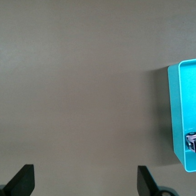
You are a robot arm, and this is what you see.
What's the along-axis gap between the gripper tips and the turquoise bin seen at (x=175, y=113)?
0.373 metres
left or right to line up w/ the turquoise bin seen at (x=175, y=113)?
right
